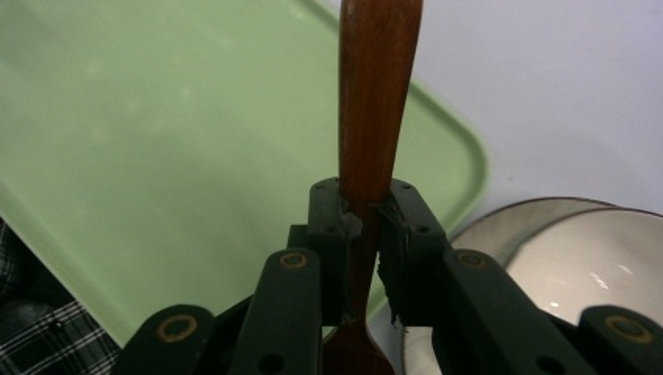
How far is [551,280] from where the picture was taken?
0.197 metres

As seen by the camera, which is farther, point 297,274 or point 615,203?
point 615,203

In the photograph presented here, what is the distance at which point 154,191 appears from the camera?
9.70 inches

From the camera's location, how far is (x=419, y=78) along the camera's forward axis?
235 mm

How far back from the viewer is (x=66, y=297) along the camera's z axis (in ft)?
0.820

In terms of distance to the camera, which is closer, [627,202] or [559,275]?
[559,275]

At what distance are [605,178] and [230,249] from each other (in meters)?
0.255

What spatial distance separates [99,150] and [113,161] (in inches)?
0.57

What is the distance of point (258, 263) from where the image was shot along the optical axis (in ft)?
0.773

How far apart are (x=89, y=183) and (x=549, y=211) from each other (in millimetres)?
312

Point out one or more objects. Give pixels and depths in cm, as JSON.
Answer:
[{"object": "spoon handle", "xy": [372, 117], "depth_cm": 7.6}]

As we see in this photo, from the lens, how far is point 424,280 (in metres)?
0.077

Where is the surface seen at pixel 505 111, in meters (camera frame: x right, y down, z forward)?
(0.118, -0.051, 0.228)

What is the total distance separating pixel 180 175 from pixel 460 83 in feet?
0.680

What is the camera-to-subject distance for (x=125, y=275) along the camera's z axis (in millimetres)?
245

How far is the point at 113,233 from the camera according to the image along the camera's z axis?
0.813ft

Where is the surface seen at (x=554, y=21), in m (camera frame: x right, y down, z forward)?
(0.151, -0.112, 0.227)

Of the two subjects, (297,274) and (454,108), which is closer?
(297,274)
